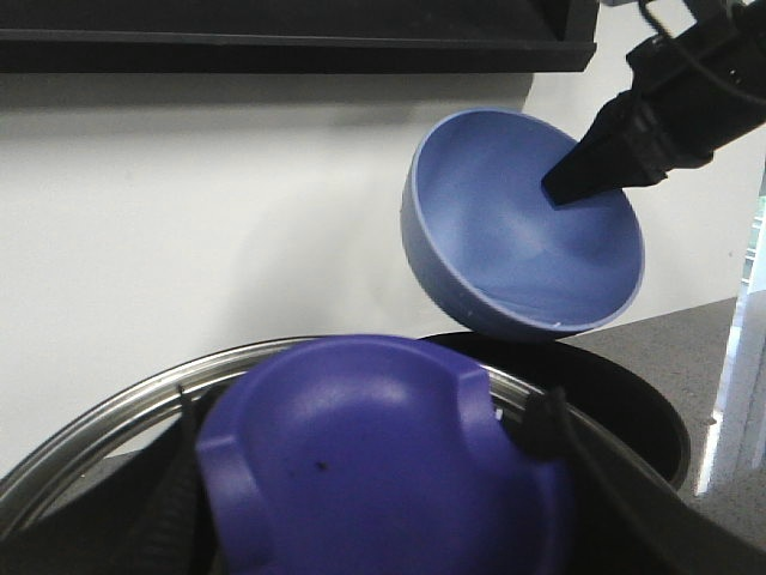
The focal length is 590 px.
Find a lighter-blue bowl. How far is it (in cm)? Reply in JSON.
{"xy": [522, 268], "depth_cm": 37.5}
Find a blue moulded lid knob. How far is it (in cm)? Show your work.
Pixel: (357, 455)
Edges: (198, 455), (524, 455)
Apparent size = 524 - 198 = 326 px
True size ≈ 4.9 cm
Distance from the camera = focal length · true size / apparent size = 590 · 4.9 / 326 = 8.9 cm
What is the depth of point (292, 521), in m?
0.087
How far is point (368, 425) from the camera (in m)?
0.100
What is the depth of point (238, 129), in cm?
46.0
